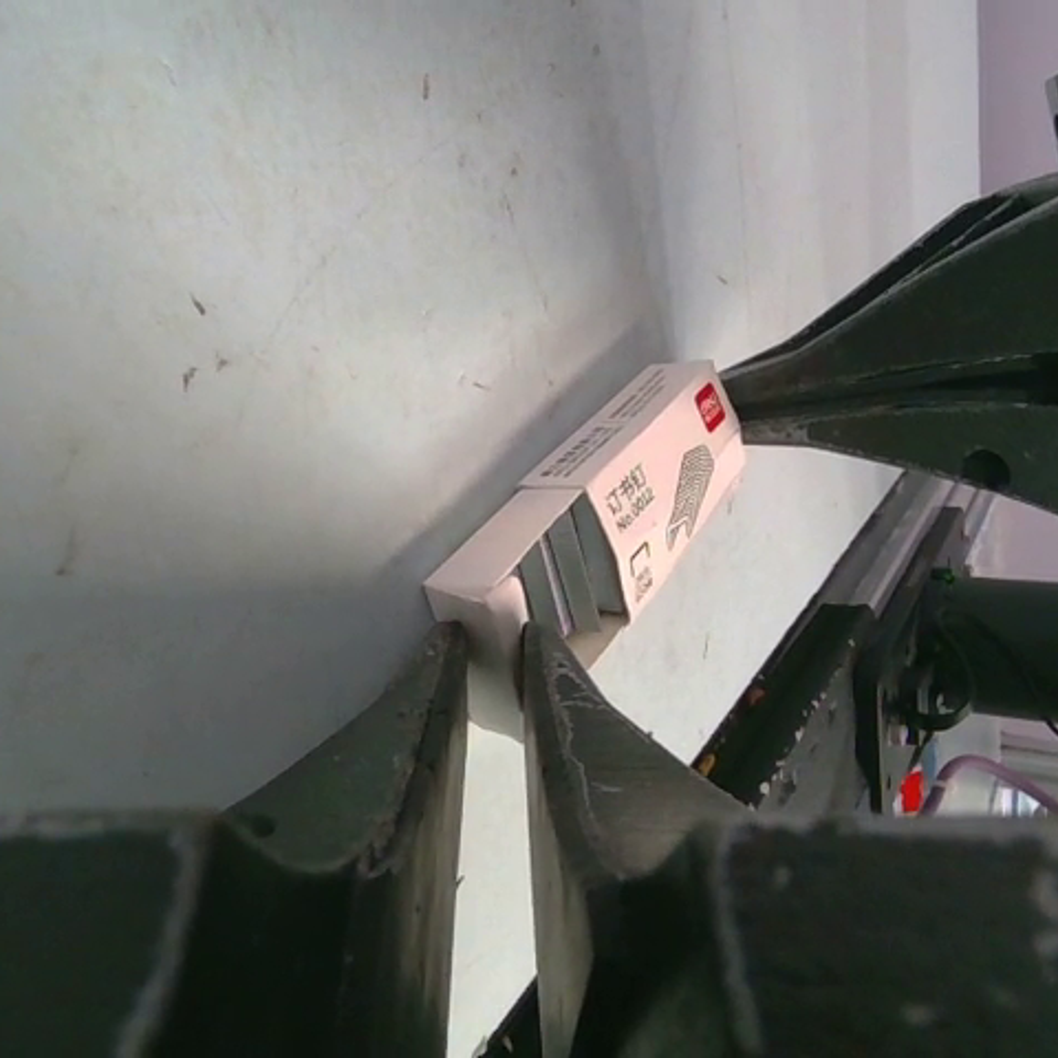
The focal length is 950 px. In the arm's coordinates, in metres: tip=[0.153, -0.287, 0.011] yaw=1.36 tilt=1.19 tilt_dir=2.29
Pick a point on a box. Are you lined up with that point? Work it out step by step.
Box: pixel (563, 563)
Where the gripper would land if lowered straight down: (446, 641)
Offset right in the picture ≈ 0.014 m
Offset up in the picture ≈ 0.012 m
Picture right, in the arm's axes = (cos(yaw), sin(yaw)) = (cos(1.36), sin(1.36)) = (0.209, 0.978)
Picture up, in the arm's axes = (-sin(yaw), cos(yaw)) = (-0.978, 0.209)
Move = offset right · picture right + offset up · picture up = 0.014 · (0.209, 0.978) + 0.012 · (-0.978, 0.209) = (-0.009, 0.016) m
New position = tip + move = (0.153, -0.287) + (-0.009, 0.016) = (0.144, -0.271) m
Length of the move = √((-0.009)² + 0.016²) = 0.018 m
Lined up (within 0.02 m)? 0.018 < 0.02, so yes
